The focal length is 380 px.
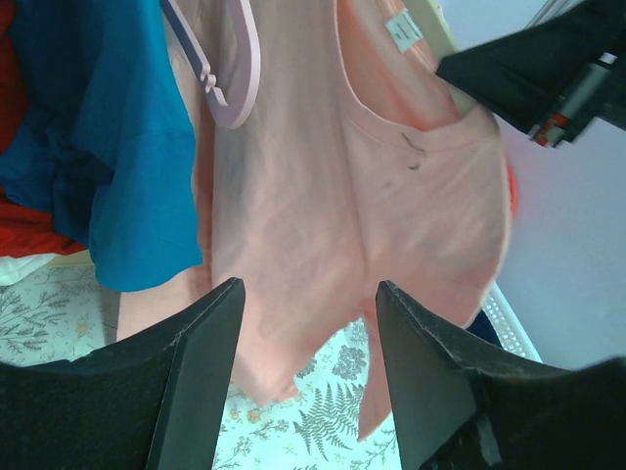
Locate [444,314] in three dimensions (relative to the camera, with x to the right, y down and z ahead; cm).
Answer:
(10.8, 6.2, 31.8)

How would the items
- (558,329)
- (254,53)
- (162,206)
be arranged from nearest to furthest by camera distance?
(254,53) < (162,206) < (558,329)

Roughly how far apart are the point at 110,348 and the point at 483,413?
7.4 cm

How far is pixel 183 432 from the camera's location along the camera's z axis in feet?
0.28

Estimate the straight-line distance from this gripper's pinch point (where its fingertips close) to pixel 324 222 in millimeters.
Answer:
214

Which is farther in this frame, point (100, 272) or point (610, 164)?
point (610, 164)

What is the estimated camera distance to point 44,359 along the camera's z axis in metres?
0.46

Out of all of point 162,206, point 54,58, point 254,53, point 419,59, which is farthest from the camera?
point 54,58

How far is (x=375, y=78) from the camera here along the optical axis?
290 millimetres

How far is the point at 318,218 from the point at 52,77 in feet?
1.28

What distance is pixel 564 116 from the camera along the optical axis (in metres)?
0.22

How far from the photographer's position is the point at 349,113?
0.30 m

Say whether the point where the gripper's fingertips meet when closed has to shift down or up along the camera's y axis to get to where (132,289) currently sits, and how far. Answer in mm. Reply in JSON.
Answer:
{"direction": "down", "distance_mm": 31}

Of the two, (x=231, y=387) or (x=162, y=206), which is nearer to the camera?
(x=162, y=206)

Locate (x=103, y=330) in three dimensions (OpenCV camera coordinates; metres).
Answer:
(-0.283, 0.120, 0.503)

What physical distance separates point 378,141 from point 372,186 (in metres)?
0.04

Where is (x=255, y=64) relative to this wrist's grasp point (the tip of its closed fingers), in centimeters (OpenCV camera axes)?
(-3.4, -13.1, 9.2)

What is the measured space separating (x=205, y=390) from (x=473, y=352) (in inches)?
2.69

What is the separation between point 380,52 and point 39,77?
44.1 centimetres

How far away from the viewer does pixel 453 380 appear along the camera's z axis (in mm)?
70

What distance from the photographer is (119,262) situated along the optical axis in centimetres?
36.2

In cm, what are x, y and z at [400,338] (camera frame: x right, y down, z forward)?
(2.5, 2.9, 11.2)

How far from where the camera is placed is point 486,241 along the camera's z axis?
0.943 ft

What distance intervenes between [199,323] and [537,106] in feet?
0.77

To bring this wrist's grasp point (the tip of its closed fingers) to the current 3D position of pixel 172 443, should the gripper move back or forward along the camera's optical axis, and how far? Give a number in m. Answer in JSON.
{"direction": "back", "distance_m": 0.070}

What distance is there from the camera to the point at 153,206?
0.31 m

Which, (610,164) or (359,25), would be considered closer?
(359,25)
